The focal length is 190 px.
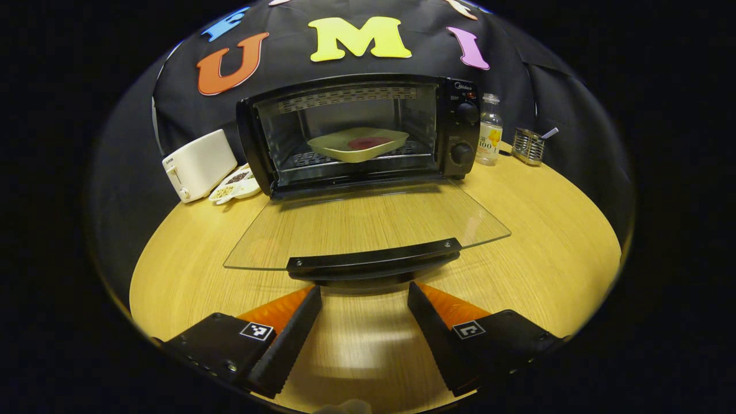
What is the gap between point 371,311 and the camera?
13.1 cm

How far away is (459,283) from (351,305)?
0.098 m

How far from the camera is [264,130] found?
0.206 meters

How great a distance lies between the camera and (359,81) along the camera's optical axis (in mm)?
166

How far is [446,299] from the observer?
105 mm

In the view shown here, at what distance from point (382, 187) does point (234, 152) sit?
0.546 meters

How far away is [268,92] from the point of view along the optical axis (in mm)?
157

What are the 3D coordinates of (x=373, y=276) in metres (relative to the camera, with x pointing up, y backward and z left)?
(-0.053, -0.124, -0.005)

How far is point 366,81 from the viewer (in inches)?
6.52

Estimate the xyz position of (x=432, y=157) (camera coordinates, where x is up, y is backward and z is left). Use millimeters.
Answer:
(89, -248, -97)

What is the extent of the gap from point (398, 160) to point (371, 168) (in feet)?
0.133

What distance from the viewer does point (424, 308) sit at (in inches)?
3.96

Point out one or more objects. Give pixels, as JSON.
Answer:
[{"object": "white toaster", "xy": [198, 164]}, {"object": "wooden table", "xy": [547, 248]}, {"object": "black electric oven", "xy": [356, 131]}, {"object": "utensil", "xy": [530, 146]}, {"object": "clear bottle", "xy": [489, 131]}]

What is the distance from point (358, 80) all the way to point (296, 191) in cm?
18.8

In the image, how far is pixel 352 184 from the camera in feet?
0.812

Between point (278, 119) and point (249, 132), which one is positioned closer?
point (249, 132)

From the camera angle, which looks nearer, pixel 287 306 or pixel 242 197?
pixel 287 306

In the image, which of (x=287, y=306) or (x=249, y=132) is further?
(x=249, y=132)
